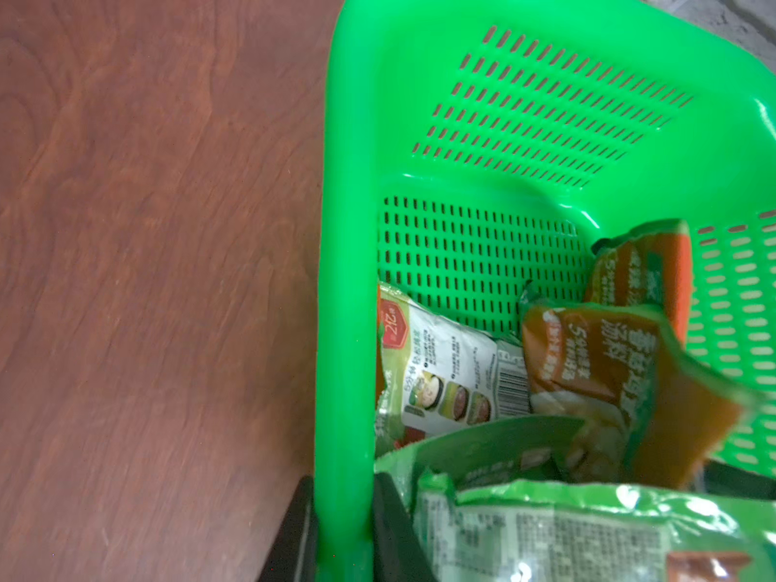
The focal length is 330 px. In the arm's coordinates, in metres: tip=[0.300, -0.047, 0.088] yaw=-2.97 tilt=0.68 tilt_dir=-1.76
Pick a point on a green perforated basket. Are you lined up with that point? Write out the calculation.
Green perforated basket: pixel (528, 126)
Going straight down, the gripper lands at: (346, 482)
Error right in the image ≈ 0.108 m
Error up in the image ≈ 0.146 m
Image right, in the arm's axes = (cos(yaw), sin(yaw)) = (cos(-2.97), sin(-2.97)) = (-0.985, -0.171)
Image up, in the arm's axes = (-sin(yaw), cos(yaw)) = (0.171, -0.985)
Move = error right × image right + error up × image up = 0.108 × (-0.985, -0.171) + 0.146 × (0.171, -0.985) = (-0.081, -0.162) m
Target = tip + move = (0.300, -0.047) + (-0.081, -0.162) = (0.219, -0.209) m
Distance to move = √((-0.081)² + (-0.162)²) = 0.181 m
Lined up (within 0.02 m)? 0.181 ≥ 0.02, so no
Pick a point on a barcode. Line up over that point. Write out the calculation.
Barcode: pixel (512, 396)
Going straight down, the gripper lands at: (346, 482)
Error right in the image ≈ 0.108 m
Error up in the image ≈ 0.013 m
Image right, in the arm's axes = (cos(yaw), sin(yaw)) = (cos(-2.97), sin(-2.97)) = (-0.985, -0.171)
Image up, in the arm's axes = (-sin(yaw), cos(yaw)) = (0.171, -0.985)
Move = error right × image right + error up × image up = 0.108 × (-0.985, -0.171) + 0.013 × (0.171, -0.985) = (-0.104, -0.031) m
Target = tip + move = (0.300, -0.047) + (-0.104, -0.031) = (0.196, -0.078) m
Distance to move = √((-0.104)² + (-0.031)²) = 0.109 m
Lined up before the move (within 0.02 m)? 0.109 ≥ 0.02, so no
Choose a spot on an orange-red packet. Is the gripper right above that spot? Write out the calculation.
Orange-red packet: pixel (641, 271)
Going straight down, the gripper lands at: (346, 482)
Error right in the image ≈ 0.163 m
Error up in the image ≈ 0.073 m
Image right, in the arm's axes = (cos(yaw), sin(yaw)) = (cos(-2.97), sin(-2.97)) = (-0.985, -0.171)
Image up, in the arm's axes = (-sin(yaw), cos(yaw)) = (0.171, -0.985)
Move = error right × image right + error up × image up = 0.163 × (-0.985, -0.171) + 0.073 × (0.171, -0.985) = (-0.148, -0.100) m
Target = tip + move = (0.300, -0.047) + (-0.148, -0.100) = (0.152, -0.147) m
Distance to move = √((-0.148)² + (-0.100)²) = 0.179 m
Lined up (within 0.02 m)? 0.179 ≥ 0.02, so no
